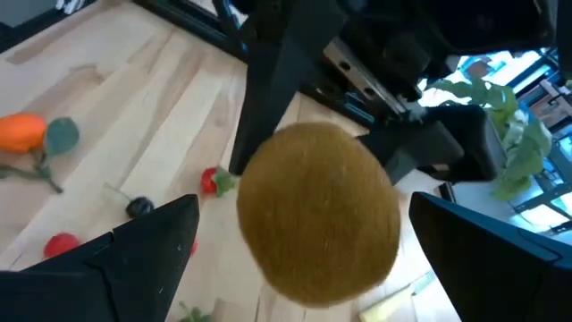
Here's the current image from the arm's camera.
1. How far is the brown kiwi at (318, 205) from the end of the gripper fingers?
Roughly 2.6 cm.
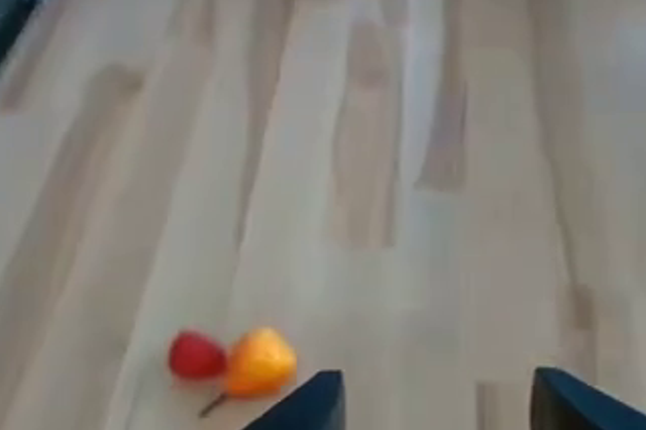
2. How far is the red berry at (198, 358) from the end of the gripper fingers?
Roughly 22.8 cm.
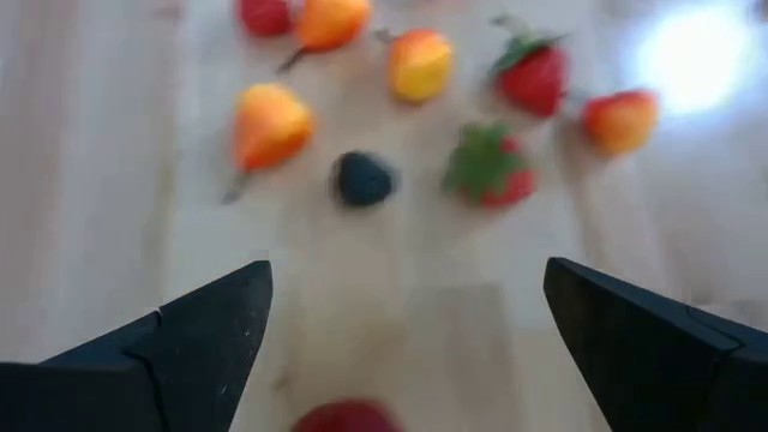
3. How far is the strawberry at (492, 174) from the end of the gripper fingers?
Roughly 6.6 cm.
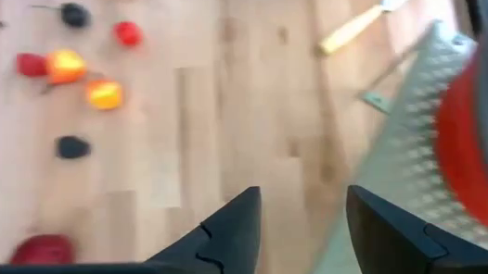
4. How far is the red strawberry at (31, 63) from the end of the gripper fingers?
Roughly 33.5 cm.
